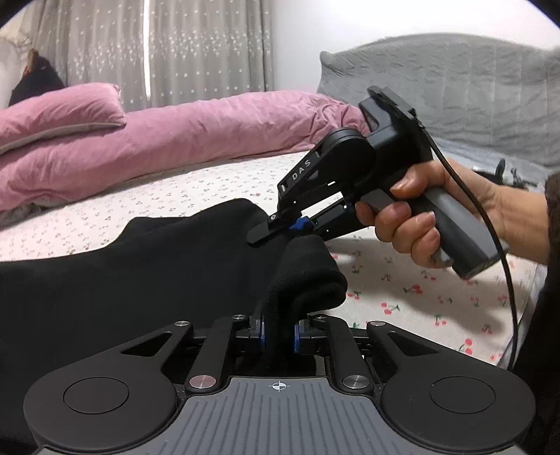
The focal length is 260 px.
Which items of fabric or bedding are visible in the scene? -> Black garment, pink quilted bedding, floral sheet, grey quilted fabric, grey curtains
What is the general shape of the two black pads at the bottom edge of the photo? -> Rounded, with circular outlines
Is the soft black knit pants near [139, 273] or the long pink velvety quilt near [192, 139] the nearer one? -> The soft black knit pants
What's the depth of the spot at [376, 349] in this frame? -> 81 mm
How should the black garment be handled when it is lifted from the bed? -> Grasp a fold of the soft fabric gently but securely, and lift slowly so that the sheet beneath is not pulled along.
